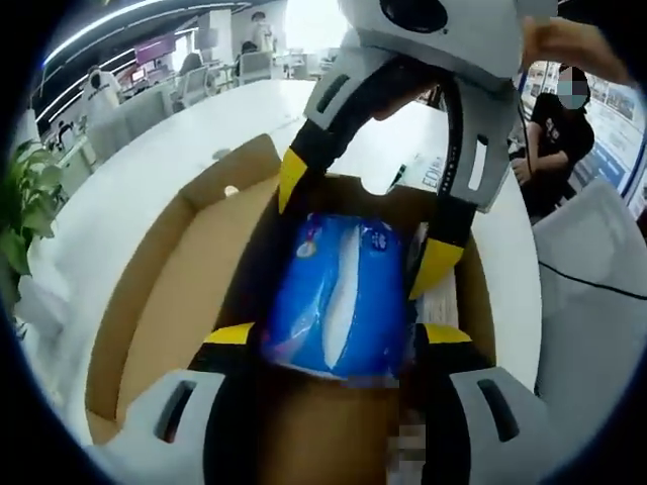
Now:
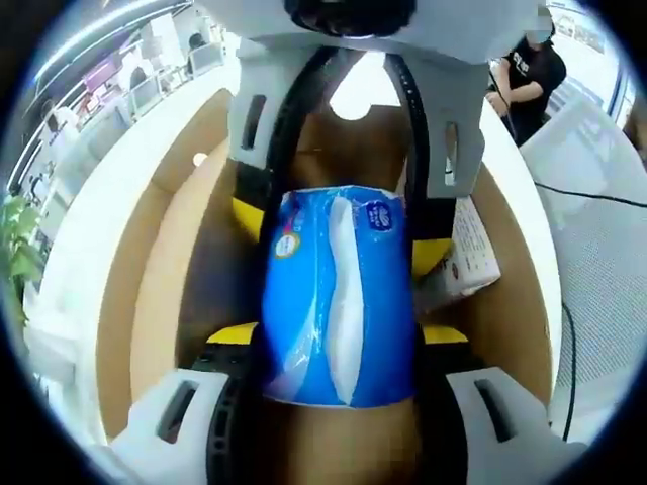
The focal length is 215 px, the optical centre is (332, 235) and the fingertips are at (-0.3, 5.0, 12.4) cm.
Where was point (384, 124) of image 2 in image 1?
[401, 201]
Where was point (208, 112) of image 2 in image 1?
[249, 151]
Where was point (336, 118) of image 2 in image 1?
[361, 190]
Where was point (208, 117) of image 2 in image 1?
[248, 155]
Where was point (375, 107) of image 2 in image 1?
[398, 187]
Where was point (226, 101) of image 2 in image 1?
[266, 145]
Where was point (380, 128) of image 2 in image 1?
[397, 203]
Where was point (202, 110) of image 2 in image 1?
[243, 147]
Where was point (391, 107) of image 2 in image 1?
[412, 187]
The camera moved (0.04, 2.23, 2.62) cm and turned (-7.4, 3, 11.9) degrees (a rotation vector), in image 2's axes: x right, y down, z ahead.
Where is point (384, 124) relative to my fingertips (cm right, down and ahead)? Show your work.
Same point in image 1: (401, 201)
Lens distortion: too large to triangulate
Depth by eye ≈ 14.6 cm
Right of the camera ≈ 4.0 cm
Down from the camera ≈ -8.5 cm
Offset = (right, down, depth) - fingertips = (4.0, -8.5, 14.6) - (-0.3, 5.0, 12.4) = (4.3, -13.5, 2.2) cm
Would closing now pinch that exact spot? no
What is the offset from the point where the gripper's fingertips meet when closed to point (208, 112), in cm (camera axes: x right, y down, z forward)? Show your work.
Same point in image 1: (249, 151)
Lens distortion: too large to triangulate
Depth by eye ≈ 13.6 cm
Right of the camera ≈ -10.4 cm
Down from the camera ≈ -10.3 cm
Offset = (right, down, depth) - fingertips = (-10.4, -10.3, 13.6) - (-0.3, 5.0, 12.4) = (-10.1, -15.3, 1.2) cm
Would closing now pinch that exact spot? no
